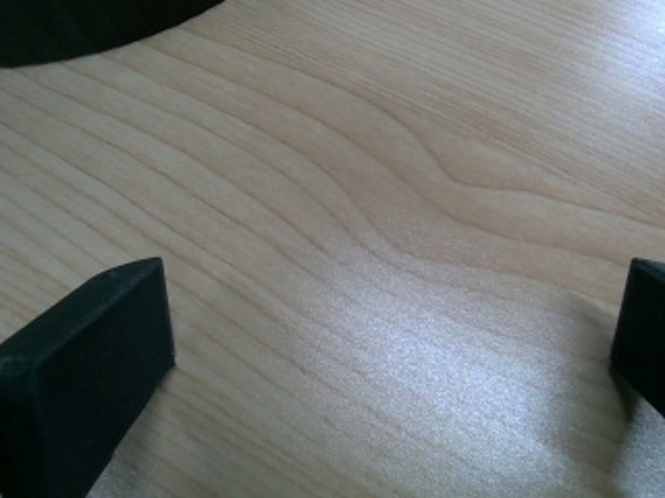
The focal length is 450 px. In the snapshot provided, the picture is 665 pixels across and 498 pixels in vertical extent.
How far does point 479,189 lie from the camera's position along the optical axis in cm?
11.5

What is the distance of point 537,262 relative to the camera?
0.106 meters

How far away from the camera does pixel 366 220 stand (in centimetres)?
11.2

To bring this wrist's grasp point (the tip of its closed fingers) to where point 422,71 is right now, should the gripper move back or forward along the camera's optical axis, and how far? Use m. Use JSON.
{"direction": "forward", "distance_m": 0.021}

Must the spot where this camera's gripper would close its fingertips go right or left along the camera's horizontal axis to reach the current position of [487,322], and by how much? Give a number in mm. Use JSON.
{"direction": "right", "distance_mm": 21}

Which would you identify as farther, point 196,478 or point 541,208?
point 541,208

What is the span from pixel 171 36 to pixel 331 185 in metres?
0.076

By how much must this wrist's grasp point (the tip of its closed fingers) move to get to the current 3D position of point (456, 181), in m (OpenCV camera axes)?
(0.019, -0.024, 0.004)

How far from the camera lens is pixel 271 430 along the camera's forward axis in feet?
0.301

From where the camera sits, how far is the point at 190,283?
0.106 m

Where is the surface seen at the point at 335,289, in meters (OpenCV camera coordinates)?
(0.001, 0.009, 0.105)

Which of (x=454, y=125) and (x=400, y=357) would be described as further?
(x=454, y=125)

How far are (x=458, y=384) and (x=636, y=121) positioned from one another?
9.2 cm

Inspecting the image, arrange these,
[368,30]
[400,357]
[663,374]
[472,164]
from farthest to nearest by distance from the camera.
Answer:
[368,30] → [472,164] → [400,357] → [663,374]

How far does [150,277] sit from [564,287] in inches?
3.48

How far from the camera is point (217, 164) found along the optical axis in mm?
121

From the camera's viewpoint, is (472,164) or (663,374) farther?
(472,164)

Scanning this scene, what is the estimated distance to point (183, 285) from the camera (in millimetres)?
106

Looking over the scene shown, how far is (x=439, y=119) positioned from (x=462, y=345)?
6.4cm

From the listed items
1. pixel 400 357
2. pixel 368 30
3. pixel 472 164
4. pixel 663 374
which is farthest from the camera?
pixel 368 30

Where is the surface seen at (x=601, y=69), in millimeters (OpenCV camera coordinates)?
(81, -54, 131)

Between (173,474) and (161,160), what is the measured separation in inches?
3.02

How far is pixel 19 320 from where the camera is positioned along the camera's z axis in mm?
103

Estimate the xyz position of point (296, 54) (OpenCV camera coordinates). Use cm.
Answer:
(-1.1, -5.9, 13.8)

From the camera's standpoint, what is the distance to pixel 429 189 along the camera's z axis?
0.378 ft

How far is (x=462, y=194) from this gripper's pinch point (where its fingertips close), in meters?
0.029

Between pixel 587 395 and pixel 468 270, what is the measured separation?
0.036 meters
